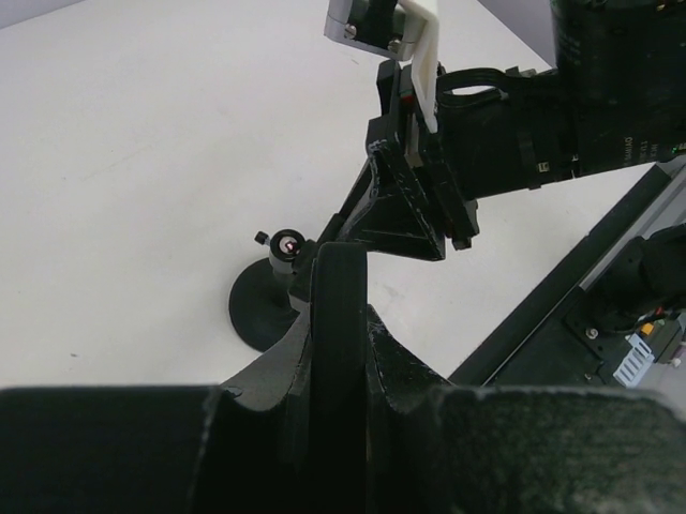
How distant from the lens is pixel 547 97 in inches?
7.74

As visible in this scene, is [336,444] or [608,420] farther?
[336,444]

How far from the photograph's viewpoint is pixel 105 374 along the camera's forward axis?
416mm

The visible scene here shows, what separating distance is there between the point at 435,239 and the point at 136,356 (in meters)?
0.337

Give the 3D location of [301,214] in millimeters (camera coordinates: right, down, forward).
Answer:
(-54, -61, 518)

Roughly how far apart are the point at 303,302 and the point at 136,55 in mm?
486

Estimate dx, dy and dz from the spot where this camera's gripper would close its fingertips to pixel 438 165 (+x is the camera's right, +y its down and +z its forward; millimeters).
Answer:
(47, -65, 54)

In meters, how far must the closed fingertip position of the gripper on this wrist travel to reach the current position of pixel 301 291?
0.139

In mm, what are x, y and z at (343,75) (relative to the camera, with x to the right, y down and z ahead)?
(-3, -276, 613)

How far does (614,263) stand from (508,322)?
0.173 meters

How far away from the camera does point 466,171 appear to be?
21.9cm

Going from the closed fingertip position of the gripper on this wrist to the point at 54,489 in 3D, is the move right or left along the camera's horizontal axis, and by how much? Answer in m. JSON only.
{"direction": "left", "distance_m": 0.019}

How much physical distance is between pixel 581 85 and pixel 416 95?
0.227 ft

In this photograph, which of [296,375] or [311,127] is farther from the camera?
[311,127]

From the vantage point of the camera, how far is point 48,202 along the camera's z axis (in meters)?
0.468

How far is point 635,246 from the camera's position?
1.844 feet

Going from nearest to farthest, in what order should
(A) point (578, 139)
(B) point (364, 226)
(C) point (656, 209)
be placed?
(A) point (578, 139), (B) point (364, 226), (C) point (656, 209)

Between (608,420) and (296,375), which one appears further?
(296,375)

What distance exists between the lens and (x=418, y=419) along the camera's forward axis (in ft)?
0.137

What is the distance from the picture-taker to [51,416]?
0.109 feet

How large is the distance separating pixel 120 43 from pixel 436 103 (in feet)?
1.775

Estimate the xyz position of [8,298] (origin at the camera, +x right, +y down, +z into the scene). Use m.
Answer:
(-0.345, 0.035, 0.425)

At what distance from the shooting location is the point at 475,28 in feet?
2.311

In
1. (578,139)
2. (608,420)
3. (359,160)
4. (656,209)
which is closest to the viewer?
(608,420)

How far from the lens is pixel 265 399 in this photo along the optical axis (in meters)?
0.067

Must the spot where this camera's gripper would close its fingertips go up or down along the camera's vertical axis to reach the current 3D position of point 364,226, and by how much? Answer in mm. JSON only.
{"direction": "up", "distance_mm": 41}

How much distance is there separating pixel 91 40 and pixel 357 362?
0.659 metres
